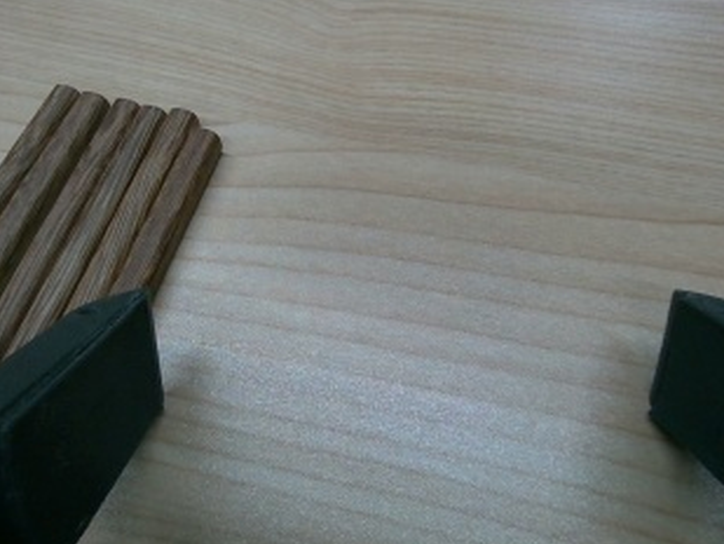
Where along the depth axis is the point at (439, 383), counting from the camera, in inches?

About 3.8 inches

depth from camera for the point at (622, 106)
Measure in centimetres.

About 13.0 centimetres

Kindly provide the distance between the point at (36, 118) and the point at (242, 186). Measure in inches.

About 2.1 inches

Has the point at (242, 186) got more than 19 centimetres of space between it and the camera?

No

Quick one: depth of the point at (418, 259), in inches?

About 4.3 inches

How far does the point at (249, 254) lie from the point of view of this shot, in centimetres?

About 11.0 centimetres

